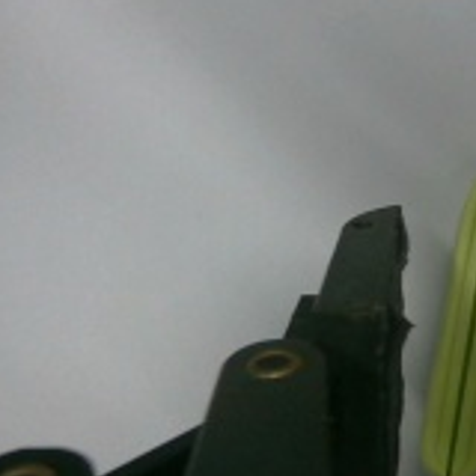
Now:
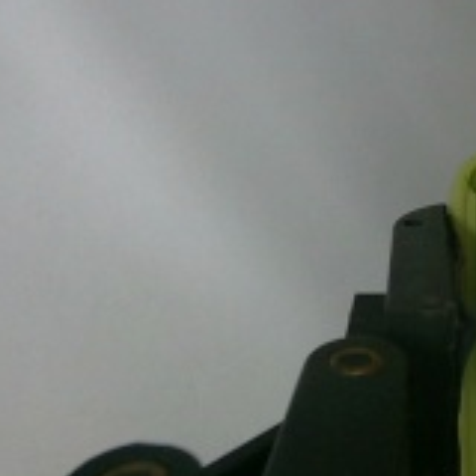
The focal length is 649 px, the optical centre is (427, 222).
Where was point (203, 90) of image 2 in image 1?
[410, 171]
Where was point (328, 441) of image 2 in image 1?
on the gripper
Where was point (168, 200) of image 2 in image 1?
hidden
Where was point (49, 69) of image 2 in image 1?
[225, 172]
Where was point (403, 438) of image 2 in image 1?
on the gripper
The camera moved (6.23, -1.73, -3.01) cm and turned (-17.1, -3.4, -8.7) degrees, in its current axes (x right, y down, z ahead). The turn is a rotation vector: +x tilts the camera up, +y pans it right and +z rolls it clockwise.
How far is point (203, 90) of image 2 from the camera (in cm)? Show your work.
Same point in image 1: (410, 171)
Lens distortion: small
With the camera's turn undone = (410, 171) rotated by (17.1, 3.4, 8.7) degrees = (473, -33)
Shift in x = 473 - 203 = 270 px
Pixels from centre = 473 - 427 = 46 px
Depth = (focal length · move right - pixels from centre · move ahead) / shift = (649 · 6.23 - 46 · (-3.01)) / 270 = (4043.27 - (-138.46)) / 270 = 4181.73 / 270 = 15.5 cm
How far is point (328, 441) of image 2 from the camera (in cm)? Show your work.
Same point in image 1: it moves with the camera, so can't triangulate
Depth by eye ≈ 5.7 cm
